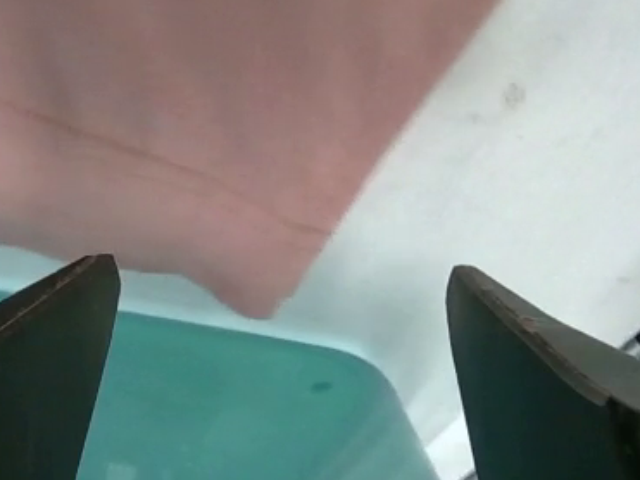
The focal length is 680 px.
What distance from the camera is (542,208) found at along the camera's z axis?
0.755 feet

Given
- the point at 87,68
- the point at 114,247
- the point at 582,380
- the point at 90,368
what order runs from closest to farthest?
1. the point at 582,380
2. the point at 90,368
3. the point at 87,68
4. the point at 114,247

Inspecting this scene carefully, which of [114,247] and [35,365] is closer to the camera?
[35,365]

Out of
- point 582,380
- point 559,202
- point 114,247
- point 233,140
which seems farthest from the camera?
point 559,202

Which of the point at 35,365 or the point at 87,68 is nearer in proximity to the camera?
the point at 35,365

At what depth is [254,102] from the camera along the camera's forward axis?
0.177 meters

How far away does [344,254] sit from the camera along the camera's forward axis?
0.759 feet

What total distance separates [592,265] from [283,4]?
0.542 ft

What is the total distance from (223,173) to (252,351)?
0.258ft

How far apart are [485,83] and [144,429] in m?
0.135

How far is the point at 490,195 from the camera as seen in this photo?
22.1 cm

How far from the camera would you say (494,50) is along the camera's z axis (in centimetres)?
17.9

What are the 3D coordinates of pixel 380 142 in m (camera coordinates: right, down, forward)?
(0.017, -0.028, 0.196)

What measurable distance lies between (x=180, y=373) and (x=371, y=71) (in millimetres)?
112

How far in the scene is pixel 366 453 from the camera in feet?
0.776

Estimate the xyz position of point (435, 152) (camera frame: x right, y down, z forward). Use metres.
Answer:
(0.034, -0.026, 0.203)

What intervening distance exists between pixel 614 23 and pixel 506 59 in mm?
30

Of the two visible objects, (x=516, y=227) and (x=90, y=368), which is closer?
(x=90, y=368)

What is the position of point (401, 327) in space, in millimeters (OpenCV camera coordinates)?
(32, 34, 271)

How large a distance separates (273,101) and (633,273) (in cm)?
17.1

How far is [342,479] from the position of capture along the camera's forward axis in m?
0.220

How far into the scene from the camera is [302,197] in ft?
0.677

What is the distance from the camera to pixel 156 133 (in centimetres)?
17.9
